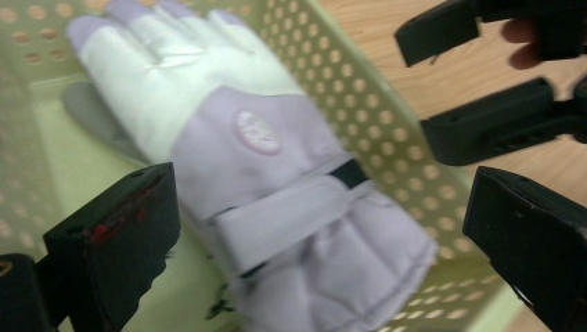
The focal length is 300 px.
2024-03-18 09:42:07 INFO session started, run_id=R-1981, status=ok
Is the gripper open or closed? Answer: The gripper is open.
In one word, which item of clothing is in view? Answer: Glove
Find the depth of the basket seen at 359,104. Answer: Roughly 21.1 centimeters from the viewpoint.
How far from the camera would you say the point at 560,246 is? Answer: Depth: 6.1 centimeters.
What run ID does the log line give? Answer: R-1981
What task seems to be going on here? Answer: The gripper seems to be picking up an item from a container or placing it there.
